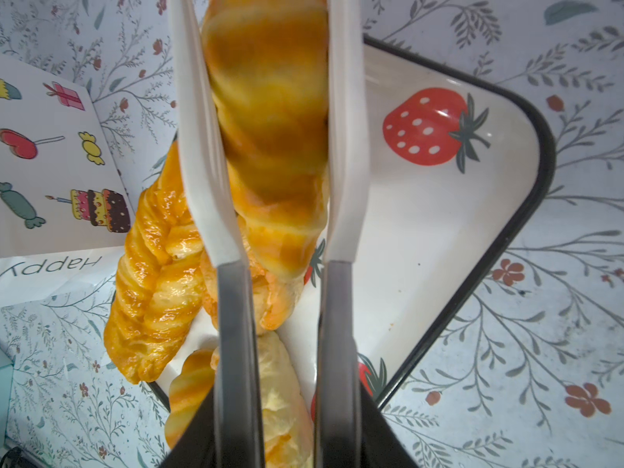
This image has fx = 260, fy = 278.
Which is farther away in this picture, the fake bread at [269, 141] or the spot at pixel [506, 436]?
the spot at pixel [506, 436]
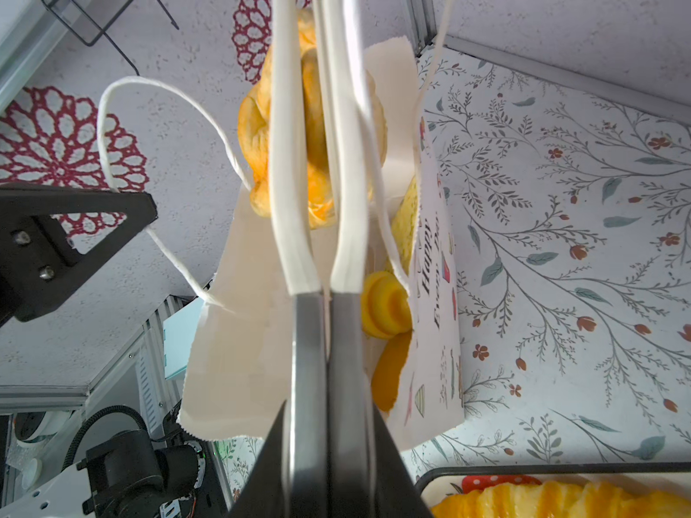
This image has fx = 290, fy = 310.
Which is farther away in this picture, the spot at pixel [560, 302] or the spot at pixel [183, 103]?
the spot at pixel [183, 103]
